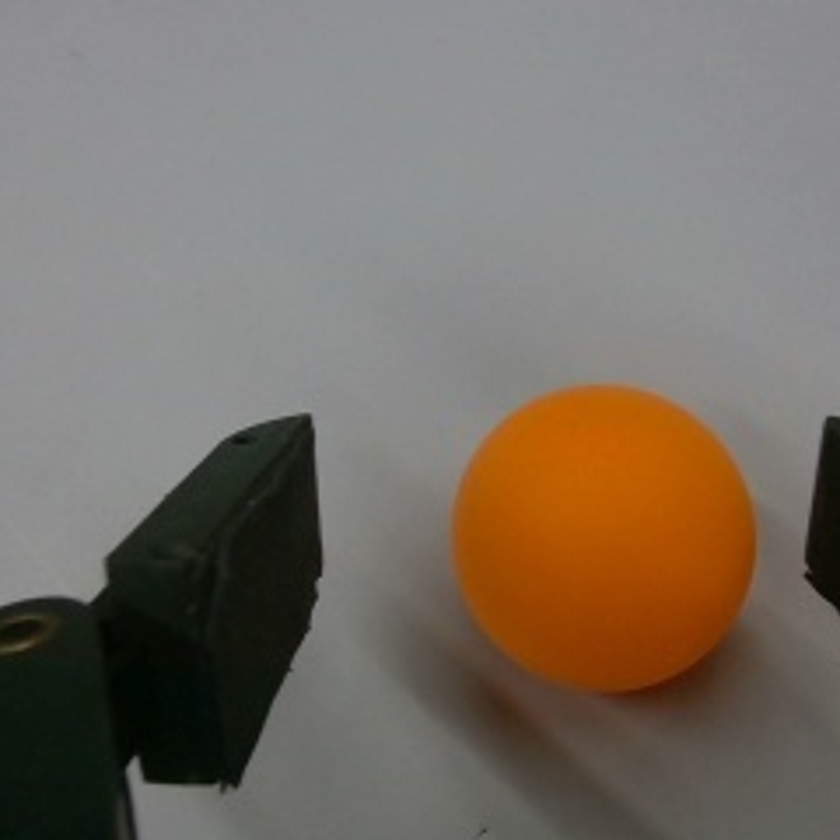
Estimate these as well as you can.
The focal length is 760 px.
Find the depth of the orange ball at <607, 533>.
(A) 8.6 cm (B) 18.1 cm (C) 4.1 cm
A

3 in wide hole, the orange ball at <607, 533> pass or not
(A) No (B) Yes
B

